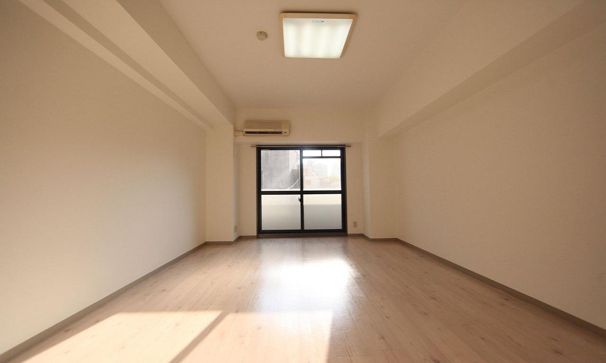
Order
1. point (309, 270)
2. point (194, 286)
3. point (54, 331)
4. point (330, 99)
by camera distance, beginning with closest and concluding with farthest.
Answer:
point (54, 331) → point (194, 286) → point (309, 270) → point (330, 99)

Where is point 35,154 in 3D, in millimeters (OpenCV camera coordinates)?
(-1914, -191, 1632)

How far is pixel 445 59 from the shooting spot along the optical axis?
8.47 ft

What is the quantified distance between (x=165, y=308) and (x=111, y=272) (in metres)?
0.71

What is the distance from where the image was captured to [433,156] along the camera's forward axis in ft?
11.7

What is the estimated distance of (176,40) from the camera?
8.15 ft

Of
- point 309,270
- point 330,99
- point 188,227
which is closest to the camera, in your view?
point 309,270

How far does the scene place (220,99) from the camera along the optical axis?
13.0 feet

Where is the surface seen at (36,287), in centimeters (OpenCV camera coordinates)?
(-187, 74, 160)

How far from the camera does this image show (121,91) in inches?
96.7

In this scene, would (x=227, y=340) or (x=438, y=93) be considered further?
(x=438, y=93)

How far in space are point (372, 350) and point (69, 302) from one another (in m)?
2.36

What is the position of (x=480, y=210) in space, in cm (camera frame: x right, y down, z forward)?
(205, 33, 264)

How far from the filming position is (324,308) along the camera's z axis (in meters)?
2.04

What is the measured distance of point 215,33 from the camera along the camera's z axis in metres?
2.66

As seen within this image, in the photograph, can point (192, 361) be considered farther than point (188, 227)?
No

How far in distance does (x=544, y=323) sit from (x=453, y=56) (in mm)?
2545

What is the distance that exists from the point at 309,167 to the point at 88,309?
423 centimetres

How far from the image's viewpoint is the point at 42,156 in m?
1.68

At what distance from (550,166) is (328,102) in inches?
142

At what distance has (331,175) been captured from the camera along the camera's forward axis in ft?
17.8

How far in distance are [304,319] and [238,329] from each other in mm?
515

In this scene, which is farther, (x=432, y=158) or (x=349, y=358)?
(x=432, y=158)
